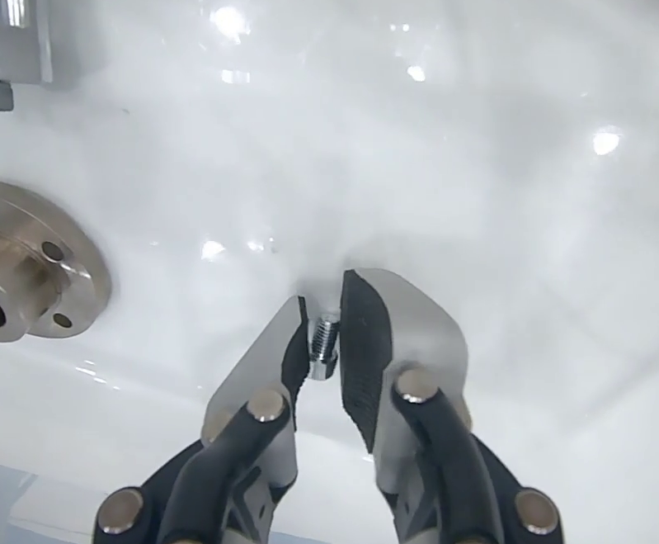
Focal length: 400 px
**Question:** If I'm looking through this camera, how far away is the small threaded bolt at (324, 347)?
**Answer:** 5.0 in.

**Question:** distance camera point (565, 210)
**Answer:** 4.3 in.

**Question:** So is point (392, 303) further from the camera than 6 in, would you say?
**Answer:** No.

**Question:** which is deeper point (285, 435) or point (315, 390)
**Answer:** Point (315, 390).

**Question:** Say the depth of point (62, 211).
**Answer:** 5.1 in.

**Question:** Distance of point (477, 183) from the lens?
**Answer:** 4.2 in.

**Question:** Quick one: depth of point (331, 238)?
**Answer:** 4.9 in.

